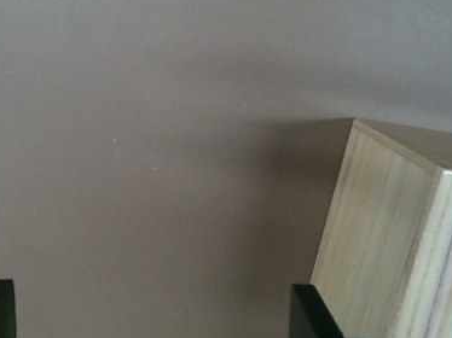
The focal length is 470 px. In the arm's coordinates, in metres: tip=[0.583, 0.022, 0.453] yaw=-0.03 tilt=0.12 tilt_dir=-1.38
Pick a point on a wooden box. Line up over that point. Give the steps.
Wooden box: at (445, 251)
Going straight down, the gripper lands at: (164, 108)
Offset right in the image: about 0.265 m
Offset up in the image: about -0.110 m
Image right, in the arm's axes = (cos(yaw), sin(yaw)) = (cos(-0.03), sin(-0.03)) = (1.000, -0.030)
Image up, in the arm's axes = (-sin(yaw), cos(yaw)) = (0.030, 1.000)
Move = offset right * image right + offset up * image up = 0.265 * (1.000, -0.030) + (-0.110) * (0.030, 1.000) = (0.262, -0.118) m
Target = tip + move = (0.583, 0.022) + (0.262, -0.118) = (0.845, -0.096) m
Distance to move = sqrt(0.262^2 + (-0.118)^2) = 0.287 m
Lined up to begin with (within 0.02 m)? 0.287 >= 0.02, so no
